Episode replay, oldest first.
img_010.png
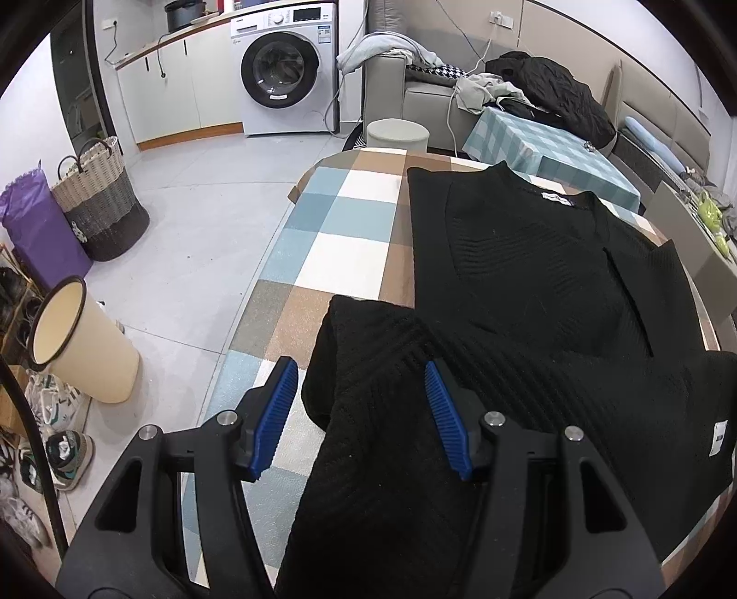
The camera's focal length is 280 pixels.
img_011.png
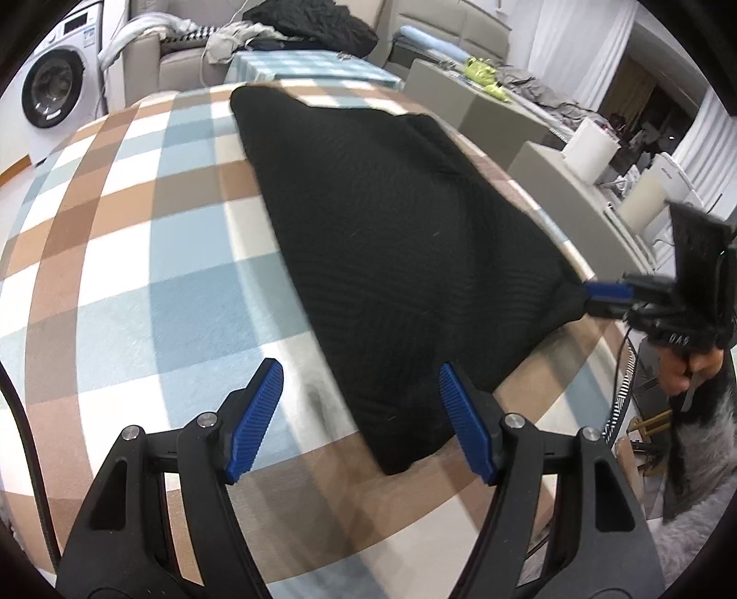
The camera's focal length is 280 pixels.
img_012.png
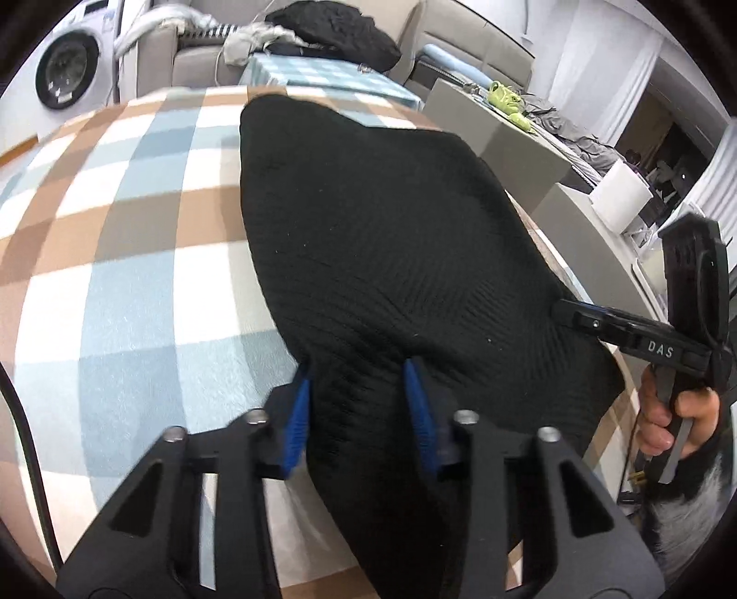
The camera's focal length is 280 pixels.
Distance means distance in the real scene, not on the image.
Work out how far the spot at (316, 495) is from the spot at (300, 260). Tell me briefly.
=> Somewhere around 12.2 centimeters.
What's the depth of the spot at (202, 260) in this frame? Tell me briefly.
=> About 17.0 centimeters from the camera.
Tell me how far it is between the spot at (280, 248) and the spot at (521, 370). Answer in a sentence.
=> The distance is about 16.8 centimeters.
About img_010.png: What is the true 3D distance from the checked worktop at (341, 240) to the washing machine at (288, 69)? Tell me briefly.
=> Best guess: 175.3 centimeters.
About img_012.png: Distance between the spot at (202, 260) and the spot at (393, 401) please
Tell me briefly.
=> Just about 15.0 centimeters.
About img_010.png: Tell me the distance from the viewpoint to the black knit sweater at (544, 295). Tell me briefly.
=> 21.7 centimeters, roughly.
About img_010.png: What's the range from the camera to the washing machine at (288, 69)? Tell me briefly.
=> Close to 131.5 centimeters.
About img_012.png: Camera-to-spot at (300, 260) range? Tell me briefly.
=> 14.4 centimeters from the camera.
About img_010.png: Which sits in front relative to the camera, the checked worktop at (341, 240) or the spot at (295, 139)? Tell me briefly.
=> The checked worktop at (341, 240), it seems.
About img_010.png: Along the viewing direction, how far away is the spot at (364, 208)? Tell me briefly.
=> About 30.6 centimeters.
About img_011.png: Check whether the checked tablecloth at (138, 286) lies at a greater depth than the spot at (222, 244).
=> No
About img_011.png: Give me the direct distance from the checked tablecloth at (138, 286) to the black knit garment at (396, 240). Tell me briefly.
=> Looks like 18.9 centimeters.
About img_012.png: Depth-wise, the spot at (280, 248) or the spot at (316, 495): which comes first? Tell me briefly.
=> The spot at (316, 495), I think.
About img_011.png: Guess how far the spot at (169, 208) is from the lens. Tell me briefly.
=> Roughly 19.8 centimeters from the viewpoint.
